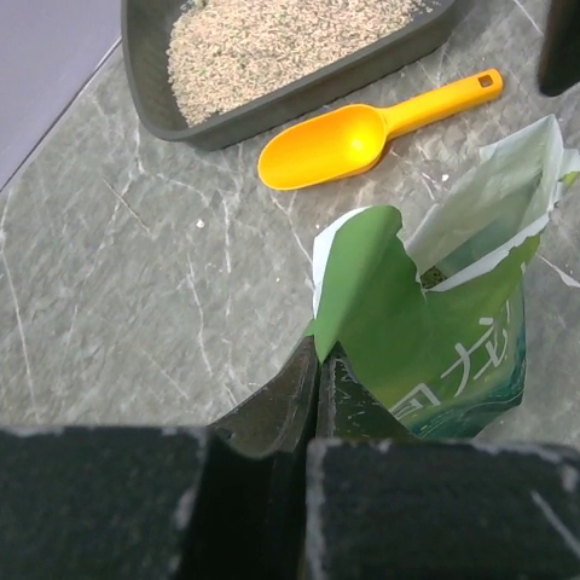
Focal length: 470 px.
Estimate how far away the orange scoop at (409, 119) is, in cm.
42.0
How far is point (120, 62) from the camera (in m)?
0.598
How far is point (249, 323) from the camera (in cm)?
46.3
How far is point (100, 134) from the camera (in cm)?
57.9
